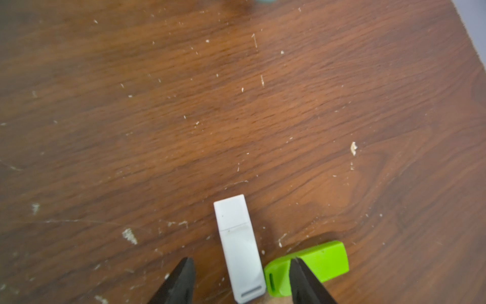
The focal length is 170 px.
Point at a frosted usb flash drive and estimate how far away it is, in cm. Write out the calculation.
Location: (242, 257)
Opposite edges: (224, 253), (256, 245)
Size in the image = sqrt((256 - 224)**2 + (253 - 245)**2) = 33 px
Physical size ~ 1.9 cm
Distance from the camera = focal length * physical size / size in the image = 170 * 1.9 / 33 = 9.8 cm
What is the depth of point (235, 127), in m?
0.116
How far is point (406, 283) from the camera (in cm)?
13.3
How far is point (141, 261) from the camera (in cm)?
9.2
